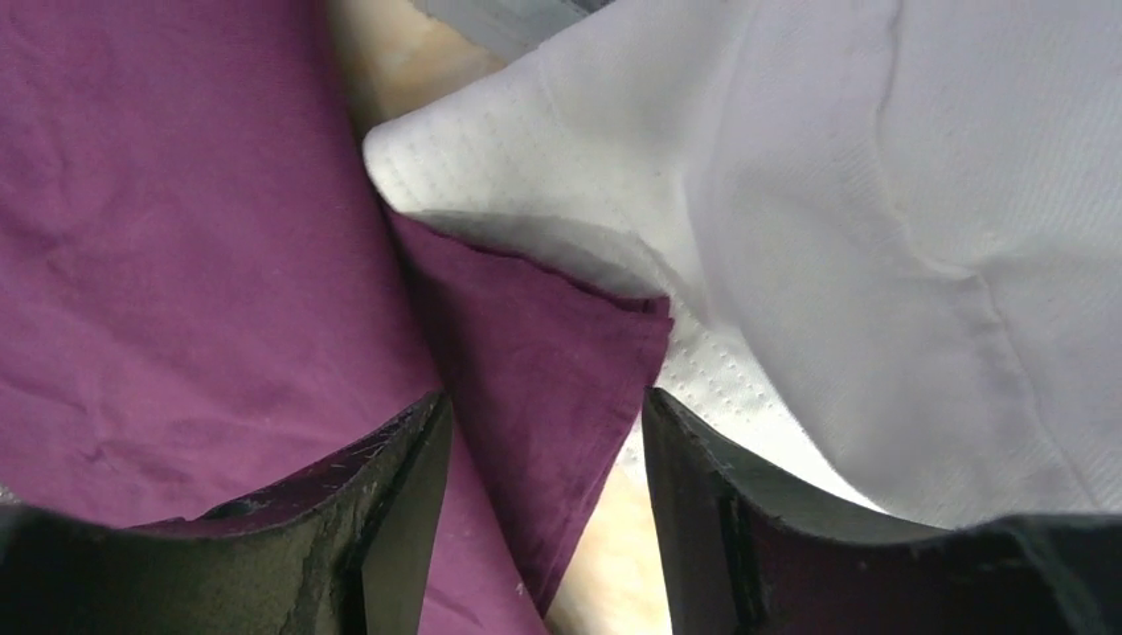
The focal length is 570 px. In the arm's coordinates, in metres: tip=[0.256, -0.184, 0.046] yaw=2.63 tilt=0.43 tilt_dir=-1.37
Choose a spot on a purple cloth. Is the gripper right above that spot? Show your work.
Purple cloth: at (216, 349)
Where the gripper would land: (570, 350)
Error right in the image: about -0.144 m
Error up in the image: about -0.031 m
Image right, in the arm's axes = (cos(yaw), sin(yaw)) = (cos(2.63), sin(2.63)) = (-0.872, 0.490)
Image up, in the arm's axes = (-sin(yaw), cos(yaw)) = (-0.490, -0.872)
Move = error right * image right + error up * image up = -0.144 * (-0.872, 0.490) + (-0.031) * (-0.490, -0.872) = (0.141, -0.044) m
New position = tip + move = (0.256, -0.184) + (0.141, -0.044) = (0.397, -0.228) m
Length of the move = sqrt(0.141^2 + (-0.044)^2) = 0.148 m
Lined up (within 0.02 m)? 0.148 >= 0.02, so no
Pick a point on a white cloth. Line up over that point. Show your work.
White cloth: at (827, 166)
Where the gripper would land: (570, 350)
Error right in the image: about 0.050 m
Error up in the image: about 0.072 m
Image right, in the arm's axes = (cos(yaw), sin(yaw)) = (cos(2.63), sin(2.63)) = (-0.872, 0.490)
Image up, in the arm's axes = (-sin(yaw), cos(yaw)) = (-0.490, -0.872)
Move = error right * image right + error up * image up = 0.050 * (-0.872, 0.490) + 0.072 * (-0.490, -0.872) = (-0.079, -0.038) m
New position = tip + move = (0.256, -0.184) + (-0.079, -0.038) = (0.177, -0.222) m
Length of the move = sqrt((-0.079)^2 + (-0.038)^2) = 0.088 m
Lined up before moving (within 0.02 m)? 0.088 >= 0.02, so no
